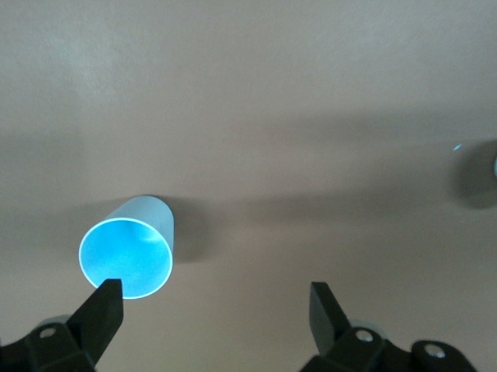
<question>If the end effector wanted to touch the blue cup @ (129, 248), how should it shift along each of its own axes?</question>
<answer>Left by 9.8 centimetres; down by 2.2 centimetres; forward by 15.5 centimetres.</answer>
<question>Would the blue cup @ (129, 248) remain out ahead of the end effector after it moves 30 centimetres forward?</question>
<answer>No.</answer>
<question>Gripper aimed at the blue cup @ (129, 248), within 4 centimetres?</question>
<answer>No.</answer>
